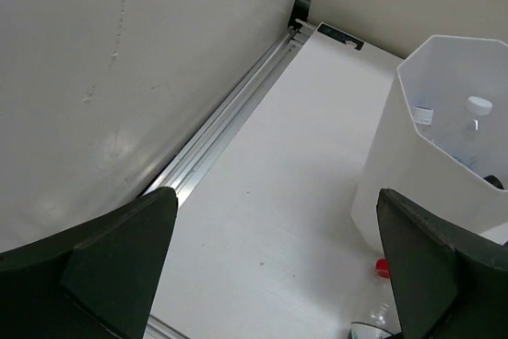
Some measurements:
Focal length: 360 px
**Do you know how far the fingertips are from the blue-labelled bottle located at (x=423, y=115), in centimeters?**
It's 41.0 centimeters.

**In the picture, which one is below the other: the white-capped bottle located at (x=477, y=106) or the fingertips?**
In the picture, the fingertips are below the white-capped bottle located at (x=477, y=106).

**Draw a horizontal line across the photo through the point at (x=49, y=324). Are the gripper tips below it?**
No.

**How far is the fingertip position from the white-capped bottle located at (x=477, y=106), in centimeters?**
I'd put it at 41.1 centimeters.

